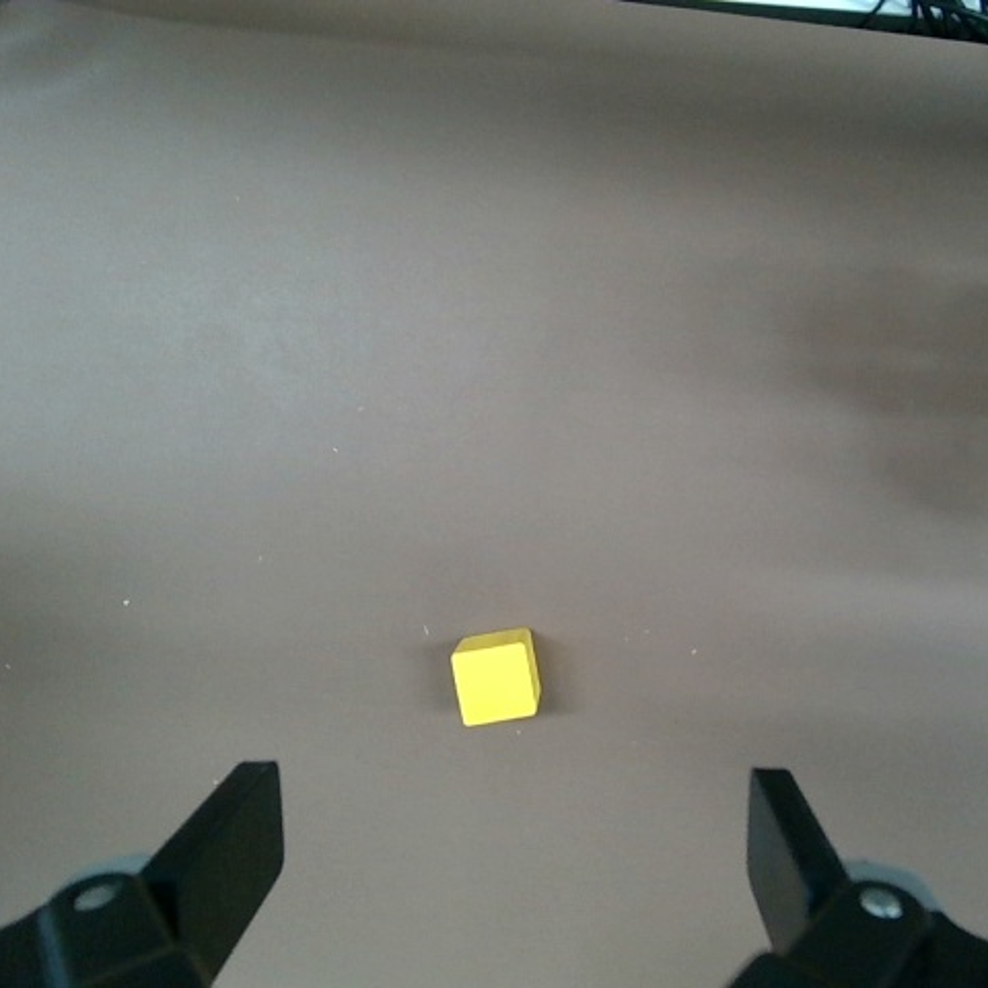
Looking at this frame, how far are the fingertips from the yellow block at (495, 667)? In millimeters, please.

359 mm.

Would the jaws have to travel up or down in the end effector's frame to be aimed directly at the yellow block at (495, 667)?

Down.

